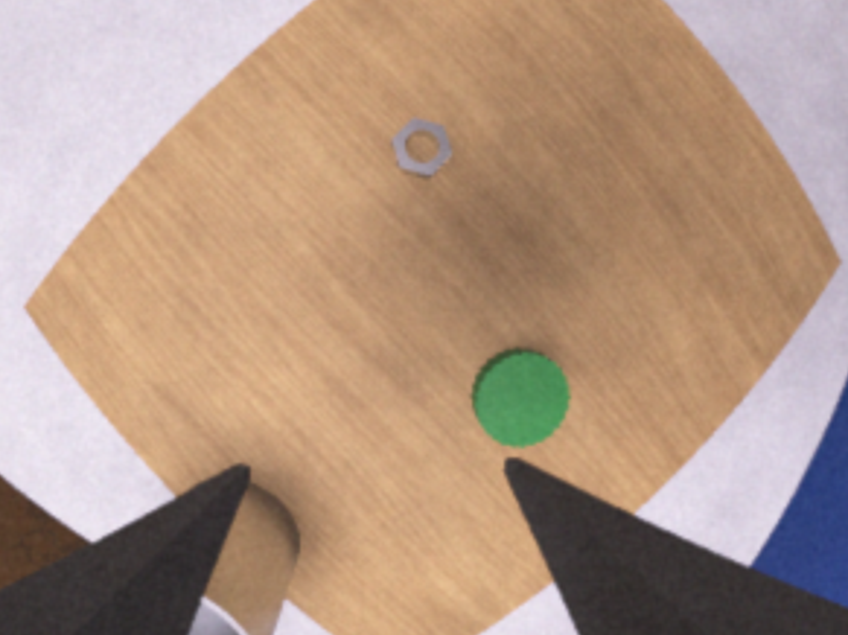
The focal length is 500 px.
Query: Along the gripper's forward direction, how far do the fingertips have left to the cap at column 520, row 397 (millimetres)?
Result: 106 mm
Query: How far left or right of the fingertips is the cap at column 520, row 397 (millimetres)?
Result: Right by 70 mm
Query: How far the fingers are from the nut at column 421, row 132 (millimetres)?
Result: 168 mm
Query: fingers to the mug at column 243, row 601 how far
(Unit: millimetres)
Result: 103 mm
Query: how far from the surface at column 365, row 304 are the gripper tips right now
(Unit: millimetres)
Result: 130 mm
